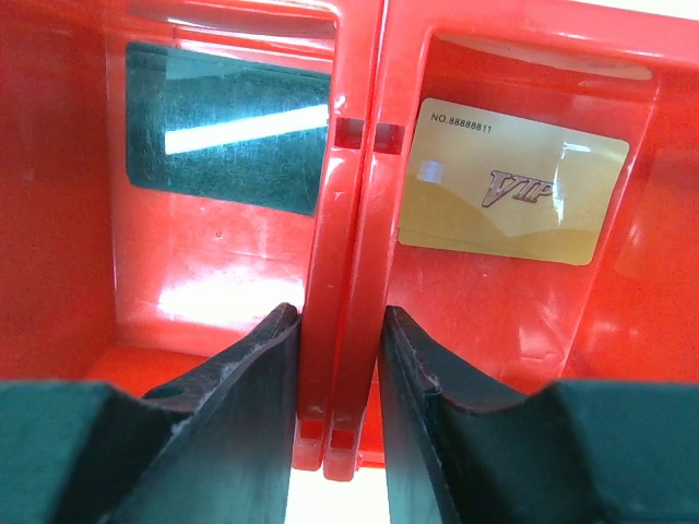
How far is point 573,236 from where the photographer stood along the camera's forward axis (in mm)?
190

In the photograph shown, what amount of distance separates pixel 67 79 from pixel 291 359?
143 millimetres

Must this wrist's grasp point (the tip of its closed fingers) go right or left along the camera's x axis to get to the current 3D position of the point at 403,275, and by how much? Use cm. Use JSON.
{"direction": "right", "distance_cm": 2.8}

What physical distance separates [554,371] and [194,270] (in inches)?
7.24

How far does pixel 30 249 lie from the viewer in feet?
0.508

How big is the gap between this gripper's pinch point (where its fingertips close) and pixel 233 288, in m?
0.073

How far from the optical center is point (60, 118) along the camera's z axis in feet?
0.510

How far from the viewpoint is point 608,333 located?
19.4 centimetres

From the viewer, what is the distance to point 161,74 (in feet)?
0.547

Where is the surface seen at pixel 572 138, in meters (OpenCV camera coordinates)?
(0.094, -0.052, 0.176)

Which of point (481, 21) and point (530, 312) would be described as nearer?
point (481, 21)

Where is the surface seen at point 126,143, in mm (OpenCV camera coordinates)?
(-94, -50, 178)

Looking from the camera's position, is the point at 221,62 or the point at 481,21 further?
the point at 221,62

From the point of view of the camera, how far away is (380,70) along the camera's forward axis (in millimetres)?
100

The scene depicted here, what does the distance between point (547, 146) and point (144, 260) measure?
186mm

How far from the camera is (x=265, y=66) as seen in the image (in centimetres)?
16.1

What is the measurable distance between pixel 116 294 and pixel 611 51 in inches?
8.34

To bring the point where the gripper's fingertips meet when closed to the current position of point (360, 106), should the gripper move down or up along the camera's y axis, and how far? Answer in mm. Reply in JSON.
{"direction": "up", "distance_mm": 56}

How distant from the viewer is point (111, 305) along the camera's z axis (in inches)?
7.93

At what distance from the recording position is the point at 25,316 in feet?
0.517

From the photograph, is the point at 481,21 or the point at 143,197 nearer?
the point at 481,21

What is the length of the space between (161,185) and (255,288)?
0.061 m

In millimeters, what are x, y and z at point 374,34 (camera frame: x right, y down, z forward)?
(6, -53, 99)

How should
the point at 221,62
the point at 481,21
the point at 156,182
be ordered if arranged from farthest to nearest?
the point at 156,182, the point at 221,62, the point at 481,21

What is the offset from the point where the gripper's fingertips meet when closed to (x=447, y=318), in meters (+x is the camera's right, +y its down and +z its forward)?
(0.050, 0.008, 0.053)

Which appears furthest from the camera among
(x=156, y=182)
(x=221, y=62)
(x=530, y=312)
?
(x=530, y=312)
